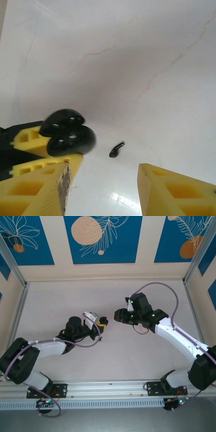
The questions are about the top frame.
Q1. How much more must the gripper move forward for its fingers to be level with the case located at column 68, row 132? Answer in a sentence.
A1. Looking down the gripper's axis, the fingertips are behind the case located at column 68, row 132 by 6.3 centimetres.

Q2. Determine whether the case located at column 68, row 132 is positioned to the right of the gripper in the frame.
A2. no

